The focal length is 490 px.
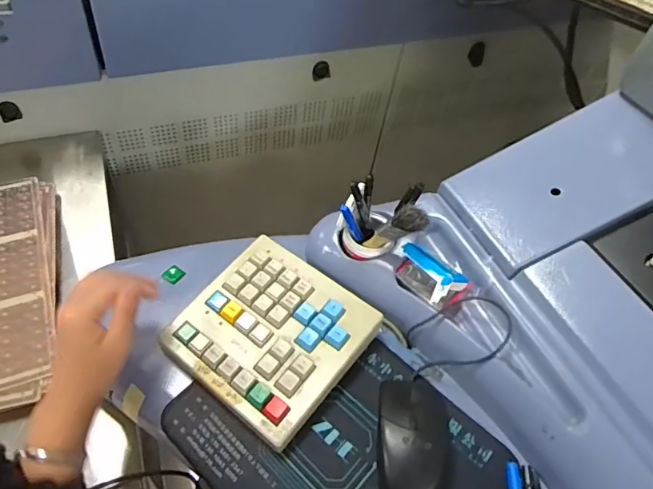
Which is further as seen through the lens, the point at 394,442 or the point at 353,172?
the point at 353,172

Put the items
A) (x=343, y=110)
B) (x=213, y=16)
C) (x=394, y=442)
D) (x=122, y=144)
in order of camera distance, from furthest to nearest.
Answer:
(x=343, y=110) > (x=122, y=144) > (x=213, y=16) > (x=394, y=442)

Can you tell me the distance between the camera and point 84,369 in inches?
15.22

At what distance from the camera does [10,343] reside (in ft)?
1.810

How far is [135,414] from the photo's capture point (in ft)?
1.530

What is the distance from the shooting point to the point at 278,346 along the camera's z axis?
1.527 ft

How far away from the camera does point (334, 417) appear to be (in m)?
0.459

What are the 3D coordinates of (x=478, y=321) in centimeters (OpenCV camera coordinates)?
(14.0, 7.3, 49.2)

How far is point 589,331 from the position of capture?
0.470 meters

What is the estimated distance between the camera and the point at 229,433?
0.438m

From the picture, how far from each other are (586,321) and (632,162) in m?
0.166

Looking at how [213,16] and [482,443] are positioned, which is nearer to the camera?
[482,443]

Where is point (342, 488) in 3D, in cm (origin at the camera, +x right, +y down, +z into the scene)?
(1.1, 20.5, 42.6)

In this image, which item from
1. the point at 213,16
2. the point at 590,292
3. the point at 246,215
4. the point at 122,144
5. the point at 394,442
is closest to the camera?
the point at 394,442

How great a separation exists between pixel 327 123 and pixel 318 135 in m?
0.032

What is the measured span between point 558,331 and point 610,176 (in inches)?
6.58

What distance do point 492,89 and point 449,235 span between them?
2.237 feet

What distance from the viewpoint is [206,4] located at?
0.673 m

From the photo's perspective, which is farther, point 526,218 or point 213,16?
point 213,16

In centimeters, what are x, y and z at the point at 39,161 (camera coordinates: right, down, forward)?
(-52.6, -15.3, 84.3)

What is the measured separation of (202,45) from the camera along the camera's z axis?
72.6 centimetres

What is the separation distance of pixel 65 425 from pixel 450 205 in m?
0.419

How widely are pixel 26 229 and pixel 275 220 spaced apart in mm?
593
